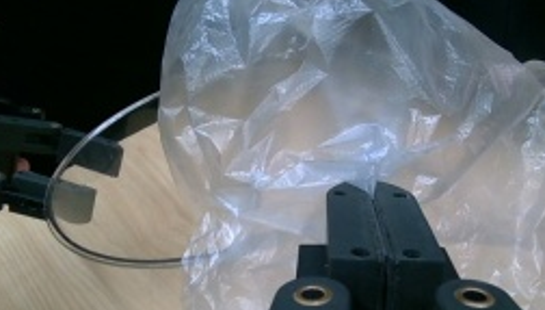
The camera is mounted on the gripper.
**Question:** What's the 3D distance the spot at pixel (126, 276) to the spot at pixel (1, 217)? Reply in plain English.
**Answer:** Straight-line distance, the spot at pixel (126, 276) to the spot at pixel (1, 217): 20.0 cm.

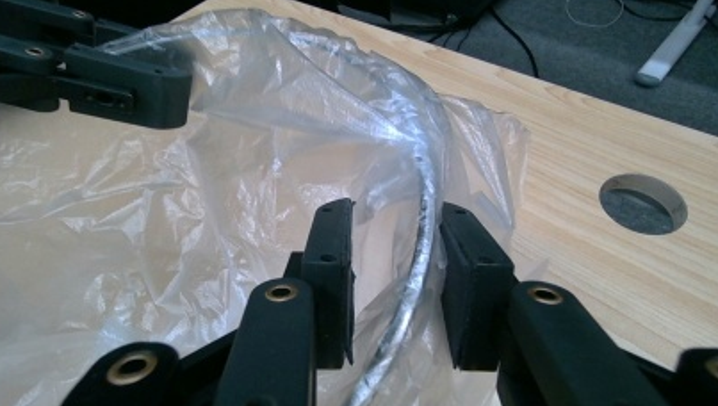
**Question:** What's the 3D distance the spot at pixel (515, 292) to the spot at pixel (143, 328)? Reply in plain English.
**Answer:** Straight-line distance, the spot at pixel (515, 292) to the spot at pixel (143, 328): 19.4 cm.

